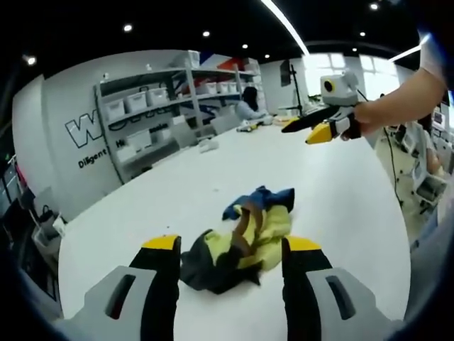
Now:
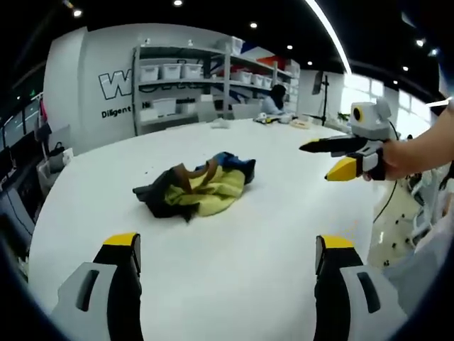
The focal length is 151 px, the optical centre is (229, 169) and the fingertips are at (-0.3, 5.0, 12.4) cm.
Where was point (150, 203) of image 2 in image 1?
[211, 285]
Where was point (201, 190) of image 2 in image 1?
[255, 244]
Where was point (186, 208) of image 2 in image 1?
[250, 270]
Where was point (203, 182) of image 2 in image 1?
[255, 236]
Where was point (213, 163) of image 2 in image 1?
[253, 208]
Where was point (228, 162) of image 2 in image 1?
[267, 201]
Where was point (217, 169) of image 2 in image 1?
[263, 215]
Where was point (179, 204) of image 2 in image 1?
[239, 269]
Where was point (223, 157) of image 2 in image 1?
[260, 198]
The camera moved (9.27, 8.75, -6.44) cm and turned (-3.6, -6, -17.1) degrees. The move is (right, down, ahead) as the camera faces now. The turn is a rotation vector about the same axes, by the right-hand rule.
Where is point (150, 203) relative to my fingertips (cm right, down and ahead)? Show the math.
Same point in image 1: (211, 285)
Lens distortion: too large to triangulate
Depth ≈ 25.3 cm
Right of the camera ≈ -15.0 cm
Down from the camera ≈ 6.4 cm
Offset = (right, down, depth) - fingertips = (-15.0, 6.4, 25.3) - (-0.3, 5.0, 12.4) = (-14.7, 1.4, 12.9) cm
Would the fingertips close on that exact spot? no
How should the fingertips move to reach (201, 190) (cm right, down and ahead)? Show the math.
Same point in image 1: (255, 244)
Lens distortion: too large to triangulate
Depth ≈ 31.6 cm
Right of the camera ≈ -6.0 cm
Down from the camera ≈ 4.5 cm
Offset = (right, down, depth) - fingertips = (-6.0, 4.5, 31.6) - (-0.3, 5.0, 12.4) = (-5.7, -0.5, 19.2) cm
Would the fingertips close on that exact spot? no
